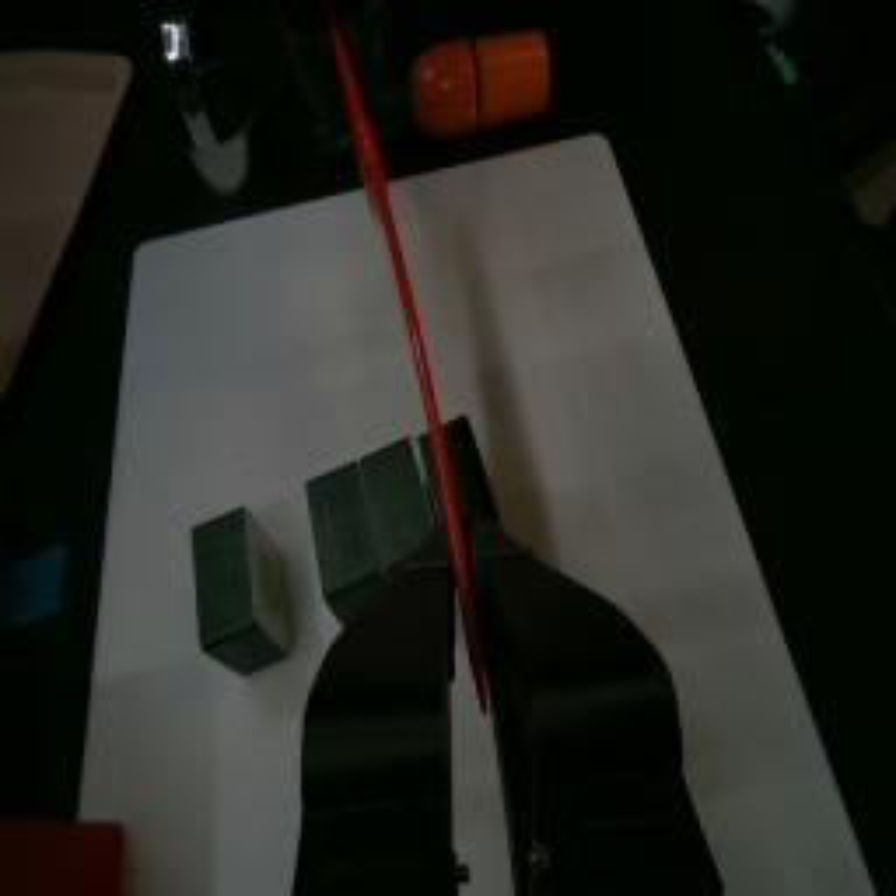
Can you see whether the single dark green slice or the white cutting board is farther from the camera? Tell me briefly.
The white cutting board is more distant.
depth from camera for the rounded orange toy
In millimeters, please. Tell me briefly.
Depth: 242 mm.
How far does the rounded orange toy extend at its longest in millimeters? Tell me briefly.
It comes to about 64 mm.
